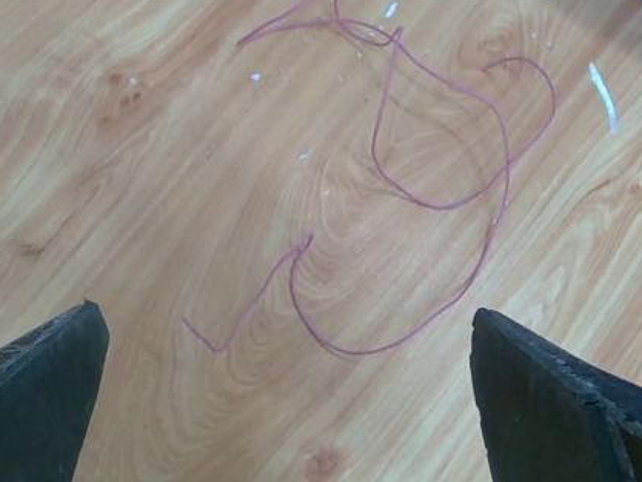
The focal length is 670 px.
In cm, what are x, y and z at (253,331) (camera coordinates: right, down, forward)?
(-2.7, 3.6, 26.4)

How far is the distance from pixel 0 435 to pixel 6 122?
0.657 ft

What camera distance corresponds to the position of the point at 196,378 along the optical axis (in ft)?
0.842

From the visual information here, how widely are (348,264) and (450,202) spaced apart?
5.3 cm

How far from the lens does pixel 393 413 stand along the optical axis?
26.8 cm

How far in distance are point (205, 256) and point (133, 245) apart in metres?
0.029

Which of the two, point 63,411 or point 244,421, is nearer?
point 63,411

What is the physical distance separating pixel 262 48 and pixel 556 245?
154 millimetres

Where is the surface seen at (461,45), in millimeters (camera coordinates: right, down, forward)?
(63, -88, 304)

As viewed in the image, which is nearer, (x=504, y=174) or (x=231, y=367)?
(x=231, y=367)

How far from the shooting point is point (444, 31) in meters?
0.304

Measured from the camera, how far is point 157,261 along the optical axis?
262mm

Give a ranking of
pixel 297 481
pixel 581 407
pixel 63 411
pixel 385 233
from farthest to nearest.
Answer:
pixel 385 233, pixel 297 481, pixel 63 411, pixel 581 407

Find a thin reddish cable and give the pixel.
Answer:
(427, 197)

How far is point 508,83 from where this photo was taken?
305 mm

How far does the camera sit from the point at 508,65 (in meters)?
0.307

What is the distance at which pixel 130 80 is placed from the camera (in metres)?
0.273

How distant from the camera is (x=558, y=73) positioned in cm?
31.1
